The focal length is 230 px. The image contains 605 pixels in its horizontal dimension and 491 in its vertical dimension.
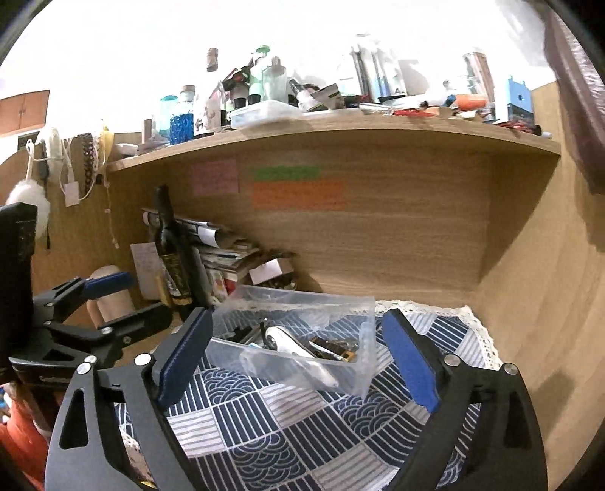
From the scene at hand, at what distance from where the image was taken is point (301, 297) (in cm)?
42.0

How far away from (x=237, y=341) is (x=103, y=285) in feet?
0.858

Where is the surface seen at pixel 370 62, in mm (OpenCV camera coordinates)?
(128, -327, 293)

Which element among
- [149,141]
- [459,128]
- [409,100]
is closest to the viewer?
[459,128]

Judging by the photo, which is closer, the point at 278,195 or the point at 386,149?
the point at 386,149

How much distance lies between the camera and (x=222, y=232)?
51.9cm

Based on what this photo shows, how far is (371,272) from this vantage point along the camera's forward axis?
476 mm

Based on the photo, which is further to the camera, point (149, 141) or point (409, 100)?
point (149, 141)

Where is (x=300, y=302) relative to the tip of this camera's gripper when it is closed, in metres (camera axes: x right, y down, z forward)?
(0.006, 0.063, 0.312)

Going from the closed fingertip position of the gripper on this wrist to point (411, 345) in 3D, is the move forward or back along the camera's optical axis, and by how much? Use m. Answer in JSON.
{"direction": "back", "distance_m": 0.048}

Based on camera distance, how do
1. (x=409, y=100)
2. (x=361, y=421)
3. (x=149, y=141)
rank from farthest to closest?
1. (x=149, y=141)
2. (x=361, y=421)
3. (x=409, y=100)

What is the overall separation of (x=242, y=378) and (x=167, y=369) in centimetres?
29.0

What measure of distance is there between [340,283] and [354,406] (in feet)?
0.942

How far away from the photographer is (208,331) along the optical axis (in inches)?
4.09

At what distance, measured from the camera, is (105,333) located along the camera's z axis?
0.289 feet

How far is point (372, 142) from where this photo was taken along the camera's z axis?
340 mm

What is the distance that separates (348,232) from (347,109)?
0.936 ft

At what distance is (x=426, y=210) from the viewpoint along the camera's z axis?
393mm

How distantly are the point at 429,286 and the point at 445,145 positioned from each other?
291 mm

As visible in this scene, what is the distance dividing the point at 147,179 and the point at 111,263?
22.1 centimetres

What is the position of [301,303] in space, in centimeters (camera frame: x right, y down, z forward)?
(0.9, 10.1, 44.5)

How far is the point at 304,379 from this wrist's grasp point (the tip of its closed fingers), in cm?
20.5

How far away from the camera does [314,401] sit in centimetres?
26.8

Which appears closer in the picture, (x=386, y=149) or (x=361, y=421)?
(x=361, y=421)

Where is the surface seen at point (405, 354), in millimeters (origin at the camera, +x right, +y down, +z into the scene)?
(46, 44, 85)

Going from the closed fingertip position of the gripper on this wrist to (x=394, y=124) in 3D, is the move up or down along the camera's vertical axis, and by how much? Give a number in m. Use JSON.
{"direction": "up", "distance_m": 0.160}

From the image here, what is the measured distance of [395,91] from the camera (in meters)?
0.308
